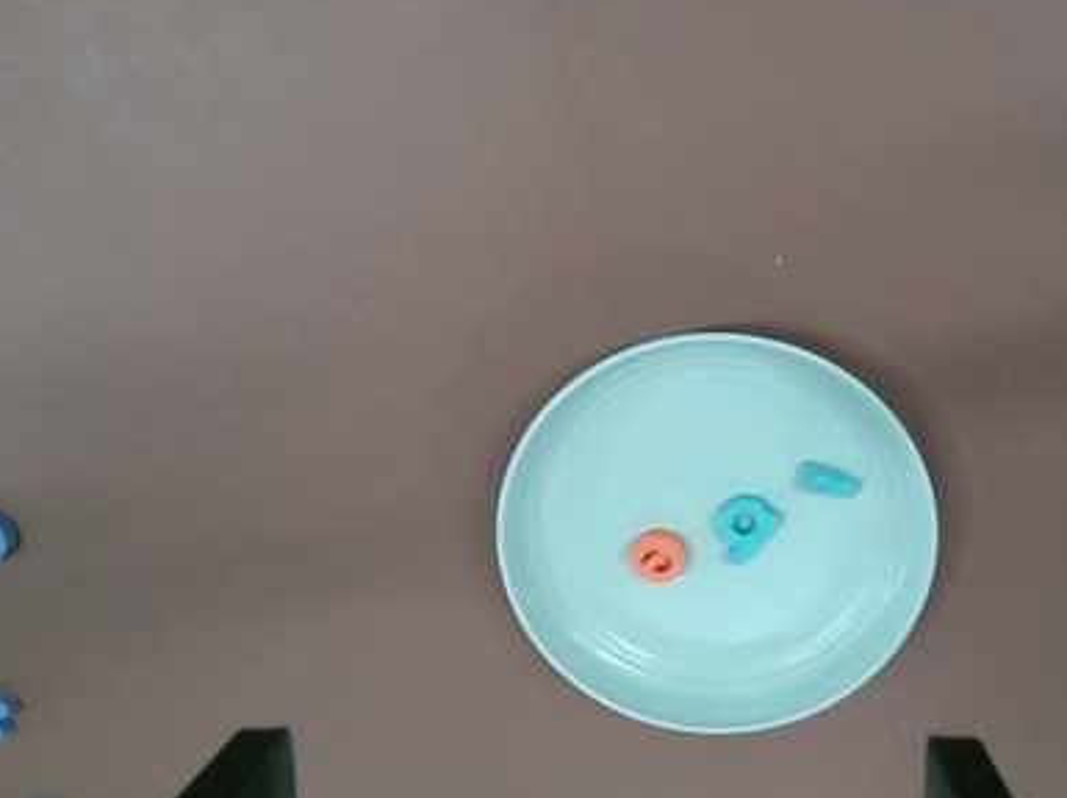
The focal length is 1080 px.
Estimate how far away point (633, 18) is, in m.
0.445
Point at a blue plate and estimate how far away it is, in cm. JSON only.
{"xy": [688, 422], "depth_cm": 49.1}
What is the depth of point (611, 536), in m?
0.508
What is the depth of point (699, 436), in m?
0.493
